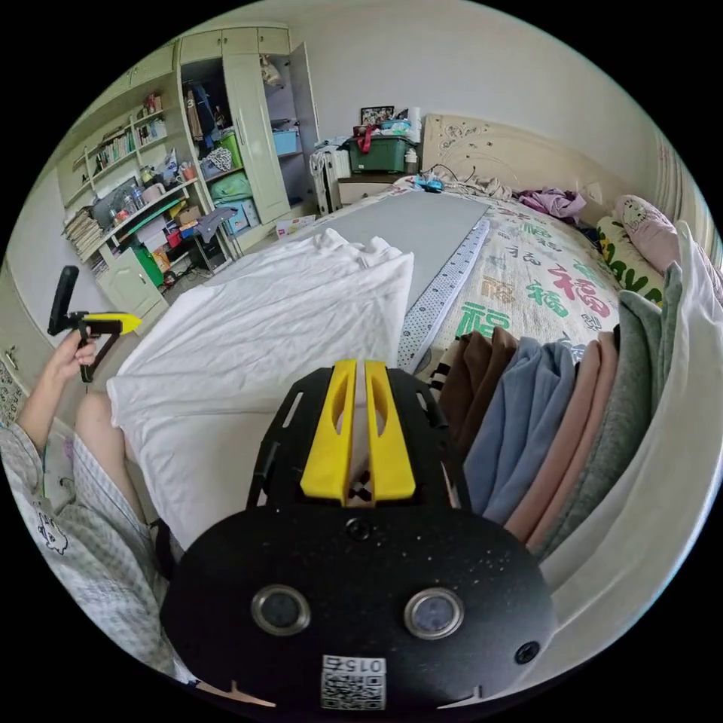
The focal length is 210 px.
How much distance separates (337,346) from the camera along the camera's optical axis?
1.148ft

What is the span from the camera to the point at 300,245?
2.028ft

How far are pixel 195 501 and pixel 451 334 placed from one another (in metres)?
0.512

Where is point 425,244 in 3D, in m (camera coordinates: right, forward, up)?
(0.214, 0.591, 0.389)

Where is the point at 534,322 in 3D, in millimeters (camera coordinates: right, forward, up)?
(389, 372, 100)

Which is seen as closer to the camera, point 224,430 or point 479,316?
point 224,430

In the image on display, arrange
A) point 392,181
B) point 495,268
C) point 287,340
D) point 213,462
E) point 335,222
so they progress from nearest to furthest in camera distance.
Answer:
point 213,462, point 287,340, point 495,268, point 335,222, point 392,181

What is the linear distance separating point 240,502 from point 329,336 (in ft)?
0.956

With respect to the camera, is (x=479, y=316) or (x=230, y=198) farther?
(x=230, y=198)

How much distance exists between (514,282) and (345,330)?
0.482 meters

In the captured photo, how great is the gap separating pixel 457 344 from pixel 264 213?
3.083 meters

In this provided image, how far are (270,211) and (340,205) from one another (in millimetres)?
1058

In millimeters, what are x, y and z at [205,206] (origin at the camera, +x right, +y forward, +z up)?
(-1701, 1595, 1790)

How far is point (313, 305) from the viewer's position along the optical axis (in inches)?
16.45

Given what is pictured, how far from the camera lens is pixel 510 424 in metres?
0.180

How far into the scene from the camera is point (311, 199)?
8.827ft

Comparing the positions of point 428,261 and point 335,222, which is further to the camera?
point 335,222

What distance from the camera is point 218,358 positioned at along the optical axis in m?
0.365

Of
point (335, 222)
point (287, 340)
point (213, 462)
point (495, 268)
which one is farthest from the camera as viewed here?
point (335, 222)

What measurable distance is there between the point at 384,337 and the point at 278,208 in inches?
122.63

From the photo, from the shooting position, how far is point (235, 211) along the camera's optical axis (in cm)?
149.9

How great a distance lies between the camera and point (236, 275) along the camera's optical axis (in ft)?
1.857

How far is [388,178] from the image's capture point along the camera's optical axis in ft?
5.071
